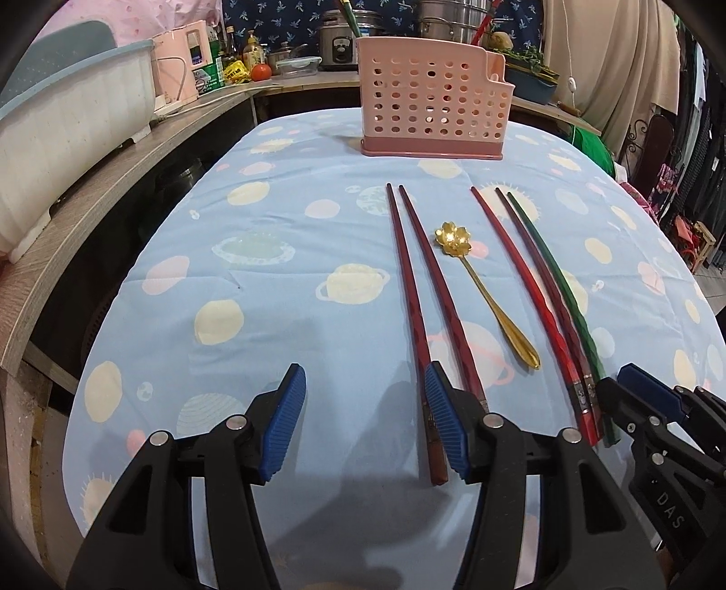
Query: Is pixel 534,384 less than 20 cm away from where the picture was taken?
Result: Yes
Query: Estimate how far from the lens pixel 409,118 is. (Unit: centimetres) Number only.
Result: 26
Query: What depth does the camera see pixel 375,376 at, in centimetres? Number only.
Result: 14
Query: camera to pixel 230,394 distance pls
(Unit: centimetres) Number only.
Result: 13
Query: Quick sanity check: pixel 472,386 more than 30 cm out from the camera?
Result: No
